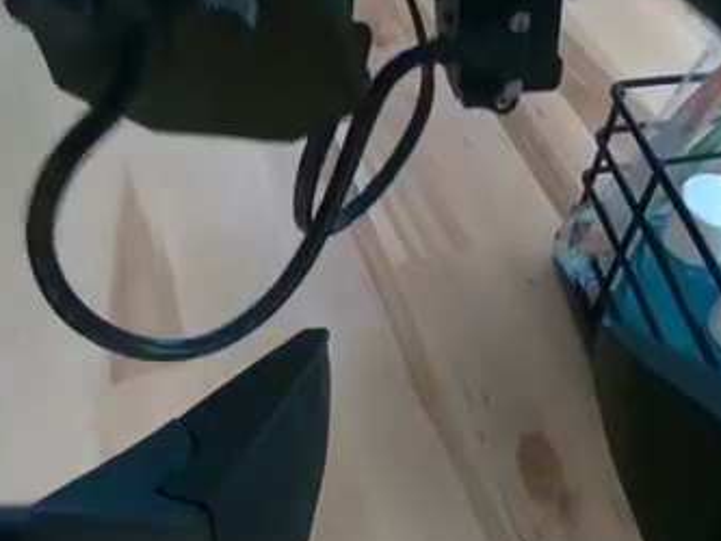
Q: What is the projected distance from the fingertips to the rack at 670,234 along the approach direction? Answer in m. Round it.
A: 0.11 m
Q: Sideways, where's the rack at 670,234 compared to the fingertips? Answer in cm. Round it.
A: Right: 7 cm
